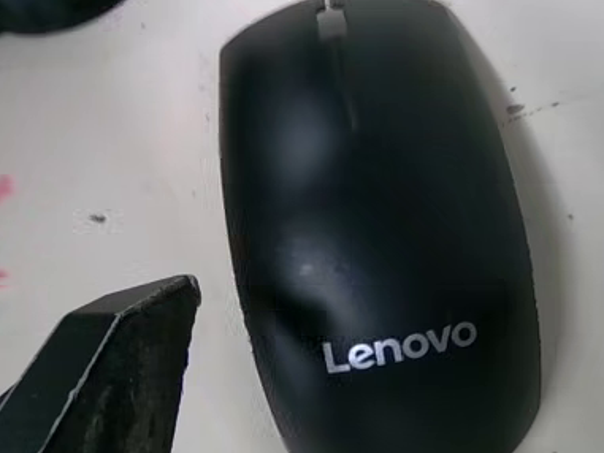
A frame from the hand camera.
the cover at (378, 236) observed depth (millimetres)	116
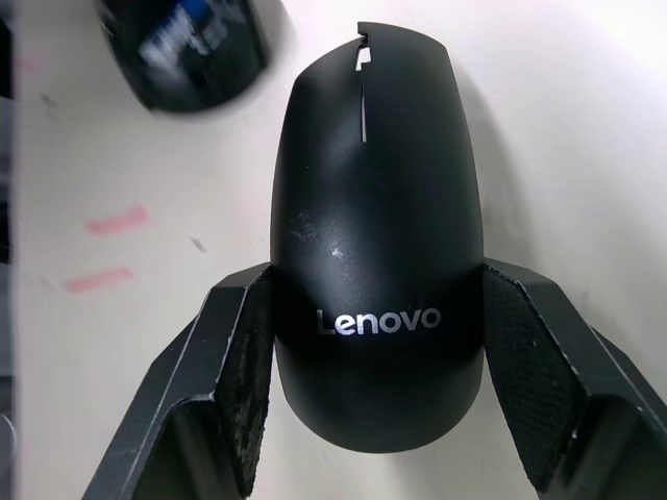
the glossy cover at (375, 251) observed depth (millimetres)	84
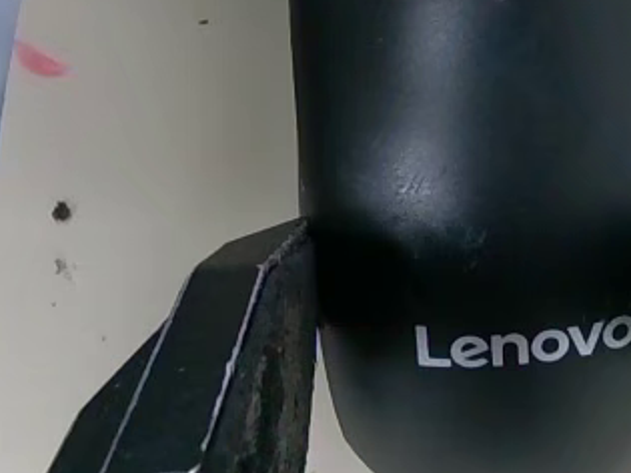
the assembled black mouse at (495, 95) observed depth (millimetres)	89
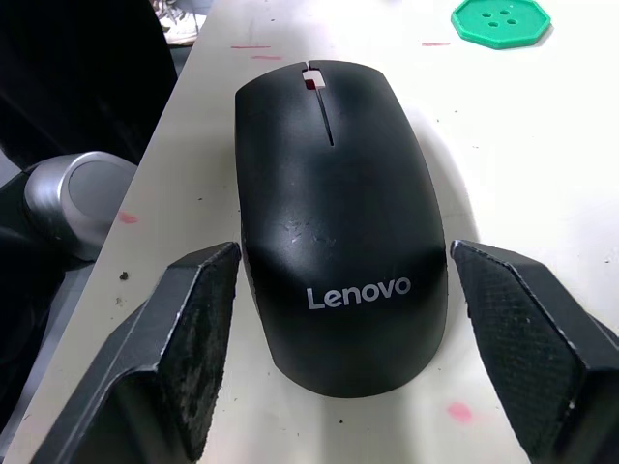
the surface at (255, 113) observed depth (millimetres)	134
